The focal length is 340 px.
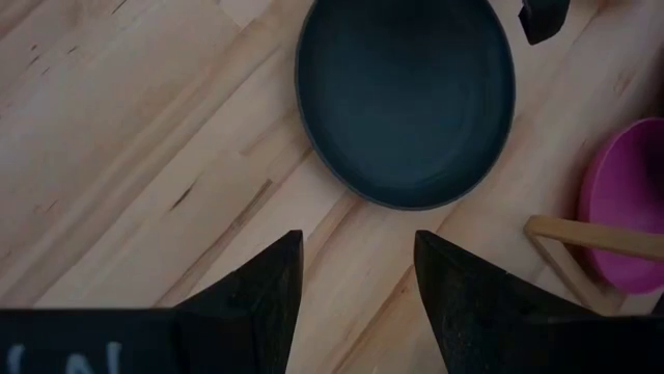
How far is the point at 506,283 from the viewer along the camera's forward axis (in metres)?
0.070

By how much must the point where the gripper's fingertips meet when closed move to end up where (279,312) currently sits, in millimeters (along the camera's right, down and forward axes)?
(-22, 8, -36)

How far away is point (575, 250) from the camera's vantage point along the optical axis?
0.366 meters

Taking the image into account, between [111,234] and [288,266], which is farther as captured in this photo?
[111,234]

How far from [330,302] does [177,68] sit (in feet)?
0.692

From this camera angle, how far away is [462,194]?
0.280 metres

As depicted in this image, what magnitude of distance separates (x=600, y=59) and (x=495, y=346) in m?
0.434

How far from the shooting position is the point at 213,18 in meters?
0.233

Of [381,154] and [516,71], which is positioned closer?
[381,154]

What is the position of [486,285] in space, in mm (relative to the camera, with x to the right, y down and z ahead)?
(31, 20, 69)

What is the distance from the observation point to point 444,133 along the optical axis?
0.970 feet

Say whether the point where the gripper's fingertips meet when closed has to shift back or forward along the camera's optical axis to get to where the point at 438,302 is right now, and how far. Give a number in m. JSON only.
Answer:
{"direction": "back", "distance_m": 0.021}

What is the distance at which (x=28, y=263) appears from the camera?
20.8cm

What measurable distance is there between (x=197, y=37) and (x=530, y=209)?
0.343m

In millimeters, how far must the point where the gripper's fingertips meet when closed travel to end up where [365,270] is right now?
185

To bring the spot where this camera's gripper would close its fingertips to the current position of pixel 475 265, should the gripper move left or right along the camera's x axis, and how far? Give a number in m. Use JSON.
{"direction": "right", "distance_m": 0.024}

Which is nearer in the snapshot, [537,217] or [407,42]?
[407,42]

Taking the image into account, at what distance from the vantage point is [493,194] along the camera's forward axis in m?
0.328

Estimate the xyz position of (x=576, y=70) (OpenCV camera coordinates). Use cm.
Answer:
(25.8, -12.8, 35.4)

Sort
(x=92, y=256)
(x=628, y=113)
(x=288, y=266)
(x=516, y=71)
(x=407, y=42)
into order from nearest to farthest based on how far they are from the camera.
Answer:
1. (x=288, y=266)
2. (x=92, y=256)
3. (x=407, y=42)
4. (x=516, y=71)
5. (x=628, y=113)

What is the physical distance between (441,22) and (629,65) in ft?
0.876

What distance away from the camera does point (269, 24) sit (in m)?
0.246

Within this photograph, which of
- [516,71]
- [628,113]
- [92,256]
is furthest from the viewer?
[628,113]

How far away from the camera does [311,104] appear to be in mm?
250

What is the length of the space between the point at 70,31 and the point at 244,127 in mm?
118

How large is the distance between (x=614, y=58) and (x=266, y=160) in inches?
15.90

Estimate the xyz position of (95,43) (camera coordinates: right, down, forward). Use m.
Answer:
(-0.152, -0.094, 0.212)
